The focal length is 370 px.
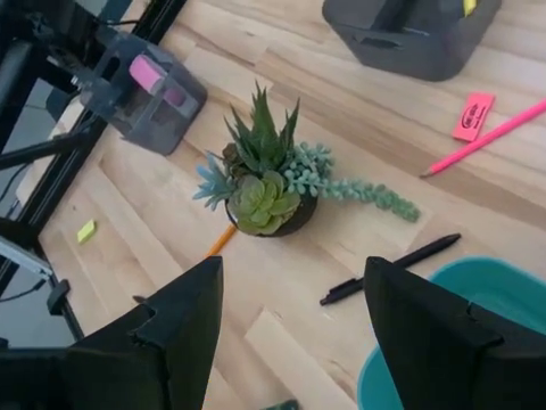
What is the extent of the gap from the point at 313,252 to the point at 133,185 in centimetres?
34.7

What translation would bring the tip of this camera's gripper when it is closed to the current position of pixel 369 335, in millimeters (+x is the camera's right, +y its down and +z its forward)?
(83, 103, 238)

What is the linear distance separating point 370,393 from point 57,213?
663 millimetres

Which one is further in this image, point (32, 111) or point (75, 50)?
point (32, 111)

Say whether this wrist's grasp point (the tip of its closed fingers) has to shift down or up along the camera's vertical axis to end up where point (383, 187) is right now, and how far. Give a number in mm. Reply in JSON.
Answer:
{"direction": "up", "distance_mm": 38}

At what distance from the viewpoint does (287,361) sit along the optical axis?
15.01 inches

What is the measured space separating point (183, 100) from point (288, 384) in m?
0.399

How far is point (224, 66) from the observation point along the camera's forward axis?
566 millimetres

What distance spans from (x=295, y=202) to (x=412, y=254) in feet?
0.389

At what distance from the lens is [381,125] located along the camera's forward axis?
0.404m

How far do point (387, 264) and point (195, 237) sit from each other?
1.378 ft

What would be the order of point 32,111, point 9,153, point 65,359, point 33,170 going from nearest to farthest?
point 65,359, point 9,153, point 33,170, point 32,111

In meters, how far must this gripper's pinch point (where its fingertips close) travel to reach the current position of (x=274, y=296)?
0.311

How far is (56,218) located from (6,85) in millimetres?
446

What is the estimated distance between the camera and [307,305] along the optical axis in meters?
0.387

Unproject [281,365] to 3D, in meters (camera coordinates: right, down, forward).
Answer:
(0.009, 0.167, 0.383)

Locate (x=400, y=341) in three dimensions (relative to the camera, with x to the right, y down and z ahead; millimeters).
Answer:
(30, 32, 86)

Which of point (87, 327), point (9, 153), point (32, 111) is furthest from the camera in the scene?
point (32, 111)

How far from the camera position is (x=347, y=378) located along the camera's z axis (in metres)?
0.346

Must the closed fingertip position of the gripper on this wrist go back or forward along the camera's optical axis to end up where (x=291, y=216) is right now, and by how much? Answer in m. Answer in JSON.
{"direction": "forward", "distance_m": 0.258}

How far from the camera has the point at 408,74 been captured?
1.311 ft

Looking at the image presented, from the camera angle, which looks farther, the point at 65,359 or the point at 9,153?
the point at 9,153

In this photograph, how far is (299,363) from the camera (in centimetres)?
37.3

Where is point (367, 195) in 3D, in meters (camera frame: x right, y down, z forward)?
(0.097, -0.010, 0.381)

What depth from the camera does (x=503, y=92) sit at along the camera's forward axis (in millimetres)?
350

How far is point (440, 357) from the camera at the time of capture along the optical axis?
0.071 m

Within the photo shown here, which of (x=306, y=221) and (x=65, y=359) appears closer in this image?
(x=65, y=359)
